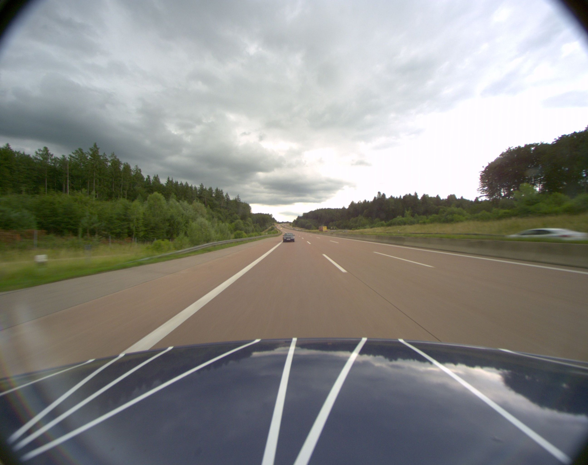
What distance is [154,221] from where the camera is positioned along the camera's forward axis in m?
43.2

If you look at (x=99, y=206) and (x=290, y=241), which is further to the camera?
(x=99, y=206)

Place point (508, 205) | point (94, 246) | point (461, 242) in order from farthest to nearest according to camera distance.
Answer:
1. point (508, 205)
2. point (94, 246)
3. point (461, 242)

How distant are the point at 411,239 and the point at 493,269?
1039 cm

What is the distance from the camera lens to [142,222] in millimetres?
39727

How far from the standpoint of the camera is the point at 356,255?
13501mm

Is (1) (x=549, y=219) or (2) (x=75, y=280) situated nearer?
(2) (x=75, y=280)

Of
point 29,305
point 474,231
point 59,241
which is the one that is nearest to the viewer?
point 29,305

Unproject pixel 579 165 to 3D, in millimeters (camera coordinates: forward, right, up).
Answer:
(59854, 82291, 19954)

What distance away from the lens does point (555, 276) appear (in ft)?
22.1

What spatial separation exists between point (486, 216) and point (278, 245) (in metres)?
43.7

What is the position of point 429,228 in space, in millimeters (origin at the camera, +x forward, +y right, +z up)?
(52438, 34220, 1590)

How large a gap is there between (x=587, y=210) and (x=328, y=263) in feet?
136

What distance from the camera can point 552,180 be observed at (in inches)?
2625

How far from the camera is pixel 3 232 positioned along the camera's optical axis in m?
20.4

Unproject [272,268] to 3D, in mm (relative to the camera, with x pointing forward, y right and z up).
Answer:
(9571, -1053, -1550)

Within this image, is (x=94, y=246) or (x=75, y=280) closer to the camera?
(x=75, y=280)

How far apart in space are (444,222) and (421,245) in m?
46.1

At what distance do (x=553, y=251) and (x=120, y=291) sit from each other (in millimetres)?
15564

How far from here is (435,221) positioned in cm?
5738

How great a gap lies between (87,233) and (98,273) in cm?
3324

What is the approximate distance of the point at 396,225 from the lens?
7731 cm

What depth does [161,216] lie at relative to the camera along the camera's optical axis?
151 feet
